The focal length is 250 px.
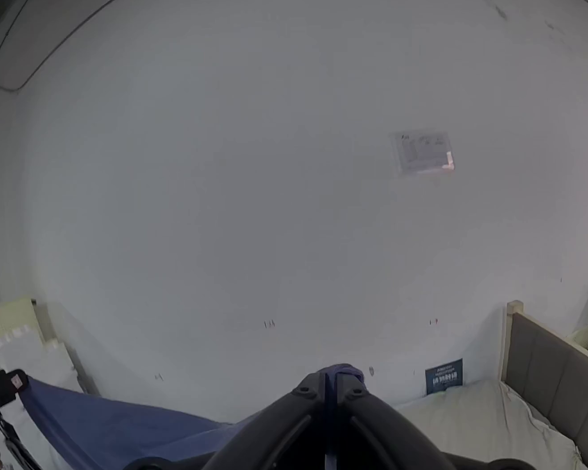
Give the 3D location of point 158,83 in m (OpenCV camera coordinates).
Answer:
(-0.609, -0.668, 0.904)

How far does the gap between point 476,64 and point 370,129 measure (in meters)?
0.622

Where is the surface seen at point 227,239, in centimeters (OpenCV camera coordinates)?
(-23.9, 1.4, 89.4)

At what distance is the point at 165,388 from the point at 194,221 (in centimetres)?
81.4

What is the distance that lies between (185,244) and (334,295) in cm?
58.6

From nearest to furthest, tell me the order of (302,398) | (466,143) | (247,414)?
(302,398) → (466,143) → (247,414)

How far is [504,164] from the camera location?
74.8 centimetres

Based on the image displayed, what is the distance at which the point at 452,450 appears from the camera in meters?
0.476

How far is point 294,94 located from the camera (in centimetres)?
84.0

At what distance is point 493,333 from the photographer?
30.59 inches

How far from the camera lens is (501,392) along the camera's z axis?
59.3 centimetres

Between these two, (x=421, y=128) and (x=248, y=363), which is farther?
(x=248, y=363)

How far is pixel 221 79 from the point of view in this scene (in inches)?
34.24

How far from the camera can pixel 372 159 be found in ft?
2.689

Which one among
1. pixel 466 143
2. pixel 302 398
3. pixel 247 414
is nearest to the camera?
pixel 302 398

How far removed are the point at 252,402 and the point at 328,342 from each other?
44.7cm

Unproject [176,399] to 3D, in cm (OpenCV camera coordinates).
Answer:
(-60.2, 75.6, 97.0)

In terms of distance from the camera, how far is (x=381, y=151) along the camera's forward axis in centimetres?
81.4

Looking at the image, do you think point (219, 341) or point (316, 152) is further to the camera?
point (219, 341)

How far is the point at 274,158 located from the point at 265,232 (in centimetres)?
25.9

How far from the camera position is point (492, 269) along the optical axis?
0.774 metres

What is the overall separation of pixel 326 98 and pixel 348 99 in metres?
0.077

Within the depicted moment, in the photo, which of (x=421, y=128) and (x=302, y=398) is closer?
(x=302, y=398)
